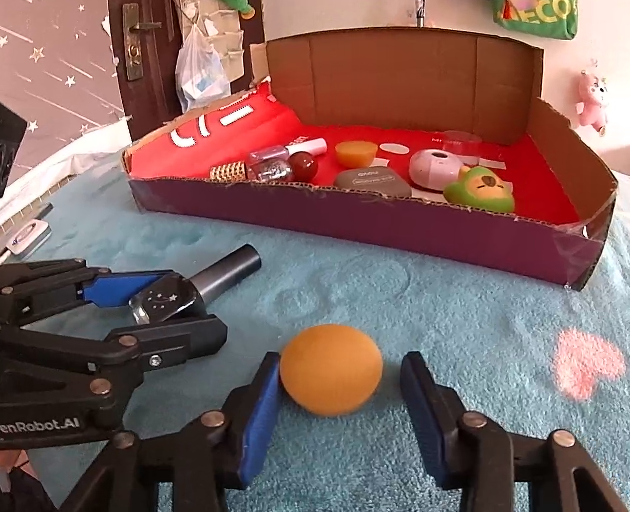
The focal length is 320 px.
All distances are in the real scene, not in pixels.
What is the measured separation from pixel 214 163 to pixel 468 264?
25.5cm

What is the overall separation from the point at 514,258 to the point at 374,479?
12.9 cm

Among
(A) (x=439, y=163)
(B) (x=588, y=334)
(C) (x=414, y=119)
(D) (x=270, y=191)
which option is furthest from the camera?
(C) (x=414, y=119)

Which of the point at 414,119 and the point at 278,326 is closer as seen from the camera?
the point at 278,326

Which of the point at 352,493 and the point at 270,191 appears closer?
the point at 352,493

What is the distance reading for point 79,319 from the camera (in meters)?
0.162

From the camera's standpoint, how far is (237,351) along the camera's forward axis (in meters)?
0.135

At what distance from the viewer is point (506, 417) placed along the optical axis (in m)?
0.092

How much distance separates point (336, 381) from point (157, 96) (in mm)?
1033

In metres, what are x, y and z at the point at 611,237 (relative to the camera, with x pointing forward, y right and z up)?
(0.169, 0.237, 0.021)

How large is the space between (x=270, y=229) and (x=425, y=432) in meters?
0.163

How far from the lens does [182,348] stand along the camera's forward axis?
0.117m

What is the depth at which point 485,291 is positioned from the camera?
0.478ft

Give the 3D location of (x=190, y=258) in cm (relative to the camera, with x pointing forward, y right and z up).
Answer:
(19.7, -8.2, 0.0)

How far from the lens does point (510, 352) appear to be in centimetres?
11.5

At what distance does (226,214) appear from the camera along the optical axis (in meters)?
0.220

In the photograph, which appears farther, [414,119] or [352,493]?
[414,119]

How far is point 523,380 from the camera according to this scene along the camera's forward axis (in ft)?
0.337

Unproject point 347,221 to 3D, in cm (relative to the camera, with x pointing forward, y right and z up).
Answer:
(17.6, 1.8, 1.9)

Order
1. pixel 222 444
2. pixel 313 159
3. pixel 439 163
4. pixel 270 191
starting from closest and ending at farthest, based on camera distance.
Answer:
pixel 222 444 < pixel 270 191 < pixel 439 163 < pixel 313 159

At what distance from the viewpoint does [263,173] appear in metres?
0.228

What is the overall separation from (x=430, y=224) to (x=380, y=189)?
5.9 cm

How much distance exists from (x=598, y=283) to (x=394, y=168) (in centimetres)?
19.2
